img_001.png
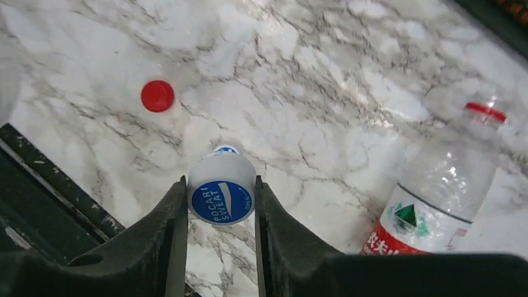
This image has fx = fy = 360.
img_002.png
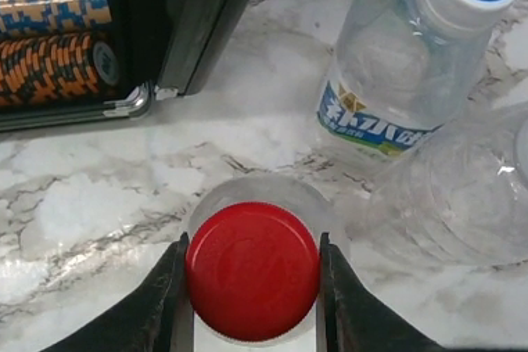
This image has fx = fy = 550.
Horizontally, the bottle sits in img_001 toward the right.
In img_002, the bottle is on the right.
